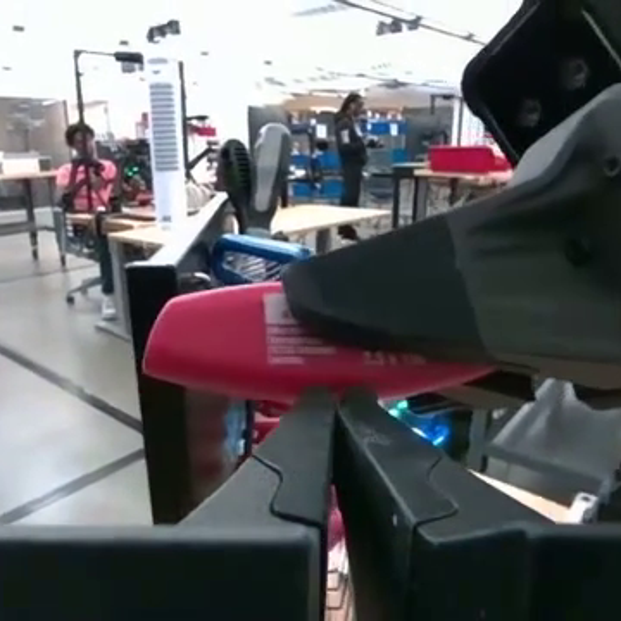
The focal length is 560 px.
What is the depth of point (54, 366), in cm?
329.3
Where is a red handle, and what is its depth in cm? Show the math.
Pixel: (244, 337)
Endpoints: (159, 315), (436, 389)
Size in the image = sqrt((436 - 159)^2 + (389 - 315)^2) = 287 px
Real size: about 5.9 cm
Depth = focal length * real size / size in the image = 560 * 5.9 / 287 = 11.5 cm
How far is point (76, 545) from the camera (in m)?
0.035
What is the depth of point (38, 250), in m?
5.406
